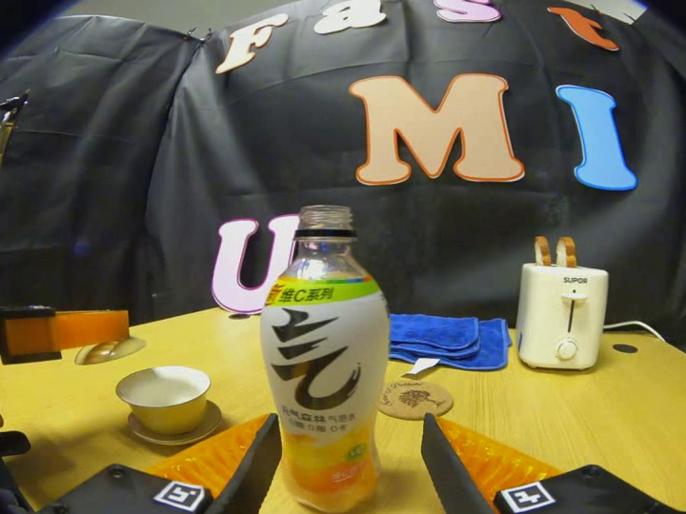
- Determine whether the spot at pixel column 332, row 197 is positioned farther from the camera than the spot at pixel column 178, row 236. Answer in JSON.
- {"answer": false}
- Is the spot at pixel column 522, row 211 more remote from the camera than the spot at pixel column 340, row 241? Answer in JSON.
- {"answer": true}
- Depth to the spot at pixel column 232, row 207, please. Report lengths in centimeters. No need to be exact. Answer in JSON.
- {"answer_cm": 92}
